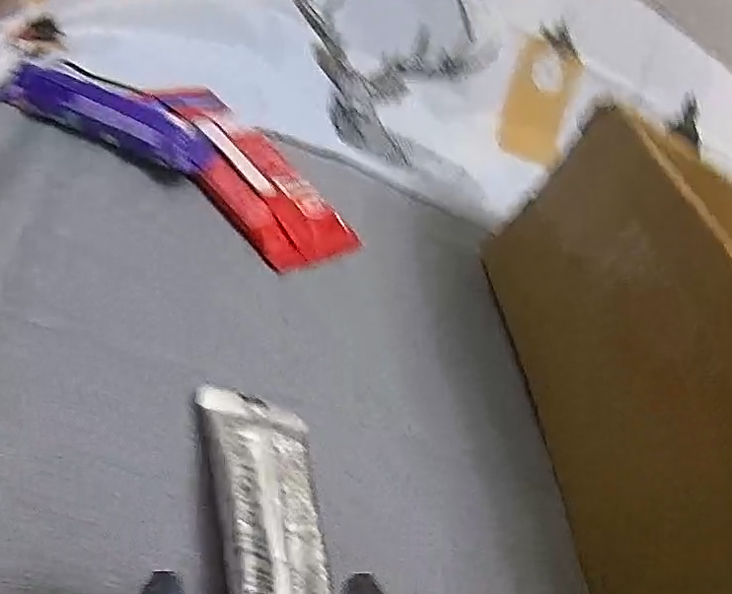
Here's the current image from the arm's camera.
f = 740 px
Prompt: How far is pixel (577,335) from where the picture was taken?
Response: 34.8 centimetres.

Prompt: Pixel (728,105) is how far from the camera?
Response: 67.4 centimetres.

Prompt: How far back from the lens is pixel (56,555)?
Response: 17.6 centimetres.

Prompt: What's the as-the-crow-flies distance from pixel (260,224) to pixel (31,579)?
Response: 21.0 centimetres.

